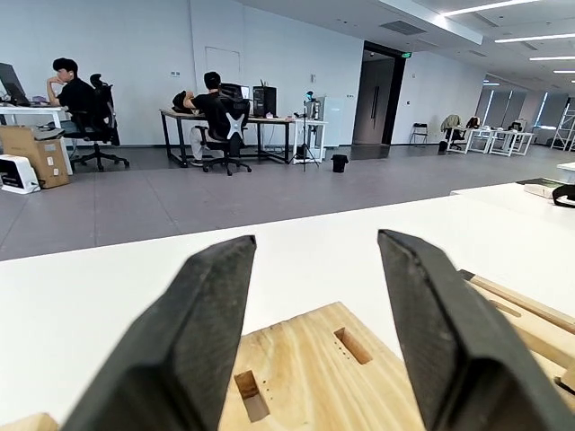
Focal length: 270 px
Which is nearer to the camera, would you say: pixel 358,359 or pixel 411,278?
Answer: Pixel 411,278.
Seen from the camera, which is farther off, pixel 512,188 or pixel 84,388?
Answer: Pixel 512,188.
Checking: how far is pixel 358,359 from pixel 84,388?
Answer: About 21.5 centimetres.
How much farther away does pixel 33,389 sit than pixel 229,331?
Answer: About 13.1 centimetres.
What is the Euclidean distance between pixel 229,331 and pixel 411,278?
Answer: About 5.1 centimetres.
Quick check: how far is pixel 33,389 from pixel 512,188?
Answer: About 118.3 centimetres.
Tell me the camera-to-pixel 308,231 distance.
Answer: About 49.2 centimetres.
